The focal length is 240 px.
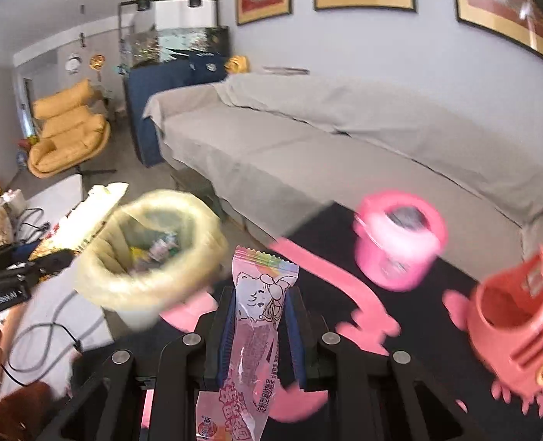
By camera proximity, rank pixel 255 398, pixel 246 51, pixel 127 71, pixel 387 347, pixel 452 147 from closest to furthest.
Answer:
pixel 255 398 → pixel 387 347 → pixel 452 147 → pixel 127 71 → pixel 246 51

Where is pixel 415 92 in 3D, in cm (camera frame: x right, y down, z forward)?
(75.6, -67.6, 94.0)

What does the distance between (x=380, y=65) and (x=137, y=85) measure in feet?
5.69

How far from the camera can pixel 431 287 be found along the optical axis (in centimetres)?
27.9

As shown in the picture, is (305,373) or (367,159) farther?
(367,159)

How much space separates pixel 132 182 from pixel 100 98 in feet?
6.67

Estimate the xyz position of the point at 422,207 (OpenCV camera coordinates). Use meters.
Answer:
(0.185, -0.018, 0.248)

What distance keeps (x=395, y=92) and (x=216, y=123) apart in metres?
0.97

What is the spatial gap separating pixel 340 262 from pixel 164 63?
6.702 ft

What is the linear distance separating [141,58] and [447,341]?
94.26 inches

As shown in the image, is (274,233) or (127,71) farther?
(127,71)

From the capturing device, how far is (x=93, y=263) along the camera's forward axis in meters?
0.28

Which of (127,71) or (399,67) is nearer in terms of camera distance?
(399,67)

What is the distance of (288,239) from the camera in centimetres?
36.7

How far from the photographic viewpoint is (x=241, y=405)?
0.08 metres

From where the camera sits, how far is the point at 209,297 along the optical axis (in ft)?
0.90

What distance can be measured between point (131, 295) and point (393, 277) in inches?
13.37

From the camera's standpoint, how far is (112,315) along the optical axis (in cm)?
36.6

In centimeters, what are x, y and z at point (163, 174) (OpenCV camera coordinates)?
(-84.1, -36.8, 170.7)

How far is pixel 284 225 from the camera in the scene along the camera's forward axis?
2.606ft

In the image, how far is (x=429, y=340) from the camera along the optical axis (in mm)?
217

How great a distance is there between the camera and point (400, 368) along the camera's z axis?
55 mm

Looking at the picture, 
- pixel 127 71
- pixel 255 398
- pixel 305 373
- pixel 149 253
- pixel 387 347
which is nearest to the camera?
pixel 305 373
